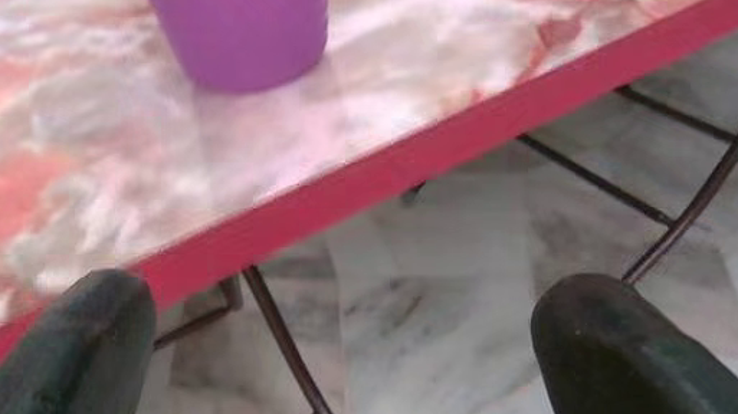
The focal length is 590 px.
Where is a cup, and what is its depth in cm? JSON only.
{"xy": [228, 3], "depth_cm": 17.7}
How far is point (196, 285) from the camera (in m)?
0.170
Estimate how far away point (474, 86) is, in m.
0.185
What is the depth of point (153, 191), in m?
0.174
